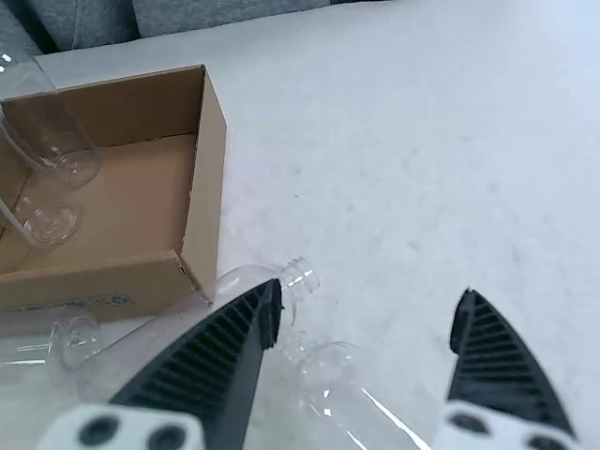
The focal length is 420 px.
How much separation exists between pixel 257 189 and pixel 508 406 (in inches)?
9.01

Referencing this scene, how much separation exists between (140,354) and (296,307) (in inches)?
3.54

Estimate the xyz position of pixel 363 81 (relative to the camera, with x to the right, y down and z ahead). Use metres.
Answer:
(0.056, -0.115, 0.348)

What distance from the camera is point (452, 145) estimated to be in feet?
0.951

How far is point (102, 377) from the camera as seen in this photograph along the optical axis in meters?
0.232

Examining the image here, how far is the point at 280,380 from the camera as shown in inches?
8.40

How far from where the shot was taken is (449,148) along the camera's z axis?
0.949ft

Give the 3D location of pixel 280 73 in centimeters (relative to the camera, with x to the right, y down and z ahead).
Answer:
(-1.2, -12.9, 37.1)

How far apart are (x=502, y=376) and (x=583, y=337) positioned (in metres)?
0.150

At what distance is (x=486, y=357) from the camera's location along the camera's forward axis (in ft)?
0.316

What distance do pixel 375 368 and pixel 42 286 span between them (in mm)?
173

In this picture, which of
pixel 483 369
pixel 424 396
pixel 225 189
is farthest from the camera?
pixel 225 189

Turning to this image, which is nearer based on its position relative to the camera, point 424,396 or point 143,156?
point 424,396

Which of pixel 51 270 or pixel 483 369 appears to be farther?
pixel 51 270

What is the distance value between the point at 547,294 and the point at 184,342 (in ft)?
0.643

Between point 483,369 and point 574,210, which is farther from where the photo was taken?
point 574,210

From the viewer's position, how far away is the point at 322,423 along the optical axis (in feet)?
0.649

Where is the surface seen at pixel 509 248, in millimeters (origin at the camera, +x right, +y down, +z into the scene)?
(120, 15, 238)

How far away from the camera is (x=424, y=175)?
0.278 meters

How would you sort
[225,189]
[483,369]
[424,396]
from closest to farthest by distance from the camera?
[483,369], [424,396], [225,189]

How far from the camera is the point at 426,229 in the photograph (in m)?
0.254

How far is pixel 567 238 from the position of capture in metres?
0.237

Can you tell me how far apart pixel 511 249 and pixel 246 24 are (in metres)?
0.333
